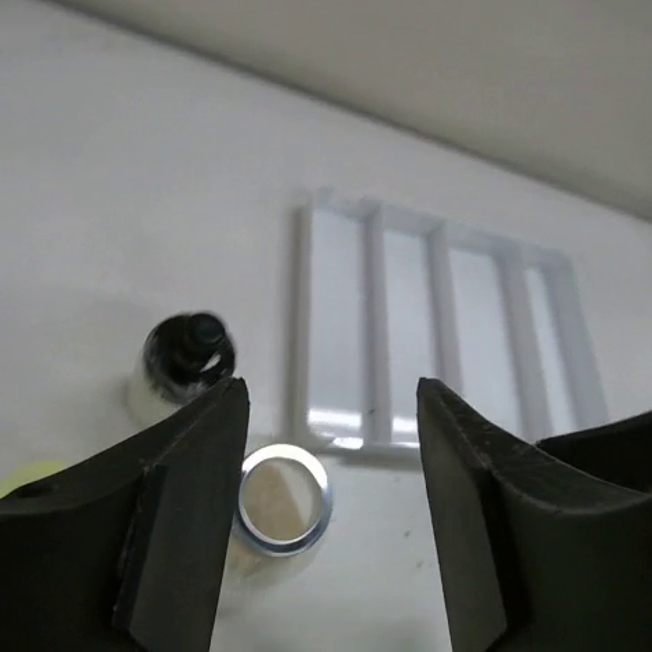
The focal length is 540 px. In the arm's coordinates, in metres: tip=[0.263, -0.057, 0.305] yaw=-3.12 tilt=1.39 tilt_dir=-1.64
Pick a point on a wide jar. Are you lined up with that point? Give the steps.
Wide jar: pixel (281, 498)
Going straight down, the gripper lands at: (175, 525)
Error right in the image: about 0.050 m
Error up in the image: about 0.007 m
Image right, in the arm's axes = (cos(yaw), sin(yaw)) = (cos(-3.12), sin(-3.12)) = (-1.000, -0.022)
Image up, in the arm's axes = (-sin(yaw), cos(yaw)) = (0.022, -1.000)
Move = error right * image right + error up * image up = 0.050 * (-1.000, -0.022) + 0.007 * (0.022, -1.000) = (-0.050, -0.008) m
Goal = tip + move = (0.263, -0.057) + (-0.050, -0.008) = (0.213, -0.065) m
Length of the move = sqrt((-0.050)^2 + (-0.008)^2) = 0.051 m
Lined up (within 0.02 m)? 0.051 >= 0.02, so no
